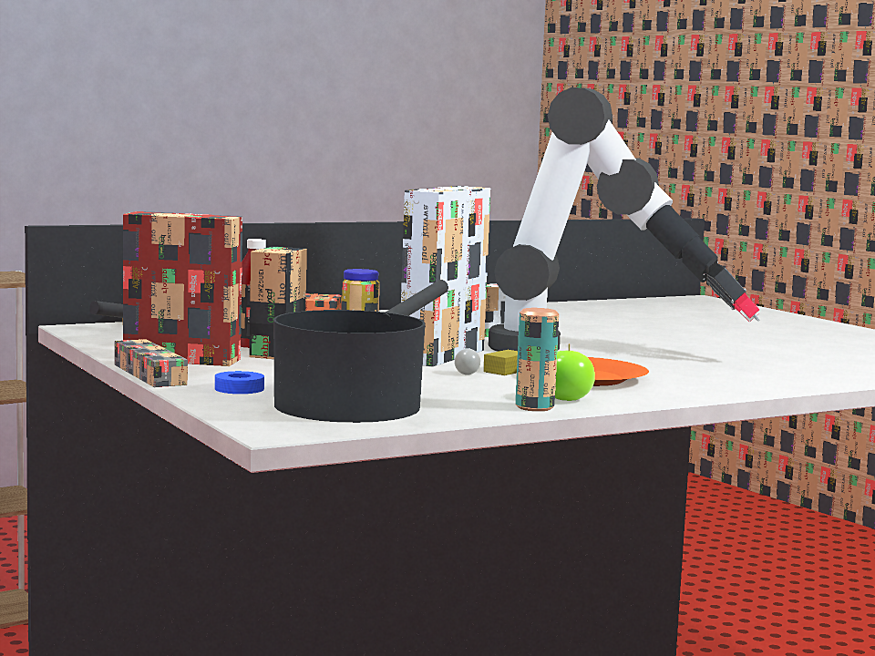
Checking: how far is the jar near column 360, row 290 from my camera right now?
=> 2.49m
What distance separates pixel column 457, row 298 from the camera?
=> 2.25m
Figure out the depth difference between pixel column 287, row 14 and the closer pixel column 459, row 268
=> 2.88m
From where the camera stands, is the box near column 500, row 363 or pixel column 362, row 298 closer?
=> the box near column 500, row 363
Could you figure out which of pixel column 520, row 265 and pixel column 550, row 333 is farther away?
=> pixel column 520, row 265
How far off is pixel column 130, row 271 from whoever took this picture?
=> 2.14m
